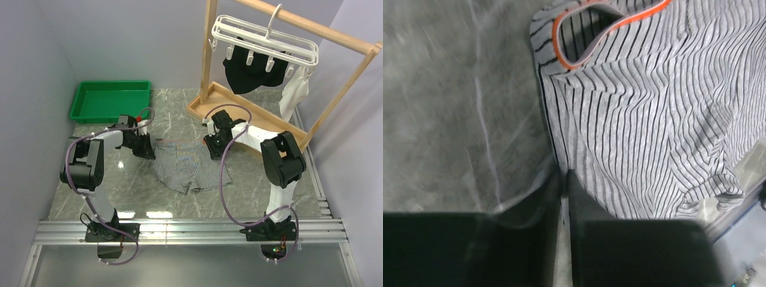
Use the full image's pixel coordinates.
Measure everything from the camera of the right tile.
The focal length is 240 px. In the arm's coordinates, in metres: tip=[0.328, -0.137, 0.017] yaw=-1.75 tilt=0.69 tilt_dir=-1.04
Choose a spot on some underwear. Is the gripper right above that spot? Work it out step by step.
Underwear: at (646, 119)
Going straight down, the gripper lands at: (563, 171)
Error right in the image: about 0.072 m
Error up in the image: about 0.022 m
Image right, in the arm's axes = (cos(yaw), sin(yaw)) = (cos(-1.75), sin(-1.75)) = (-0.178, -0.984)
Image up, in the arm's axes = (-sin(yaw), cos(yaw)) = (0.984, -0.178)
Move = error right * image right + error up * image up = 0.072 * (-0.178, -0.984) + 0.022 * (0.984, -0.178) = (0.009, -0.075) m
New position = tip + move = (0.328, -0.137) + (0.009, -0.075) = (0.337, -0.212) m
Length of the move = sqrt(0.009^2 + (-0.075)^2) = 0.076 m
Lined up (within 0.02 m)? 0.076 >= 0.02, so no
